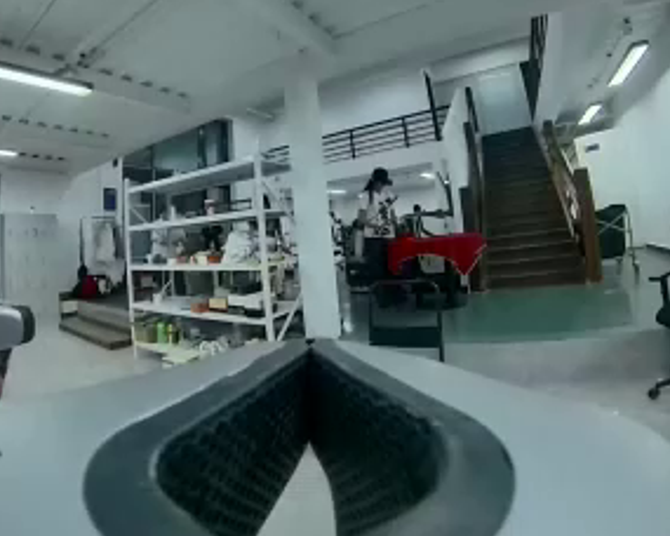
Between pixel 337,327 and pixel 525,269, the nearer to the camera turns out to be pixel 337,327.
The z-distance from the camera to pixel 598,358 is 224 cm.
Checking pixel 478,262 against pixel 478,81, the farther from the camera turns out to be pixel 478,81.
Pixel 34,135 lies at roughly 361 cm from the camera.
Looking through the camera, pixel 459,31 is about 230 cm away.
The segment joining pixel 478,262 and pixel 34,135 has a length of 609 cm.
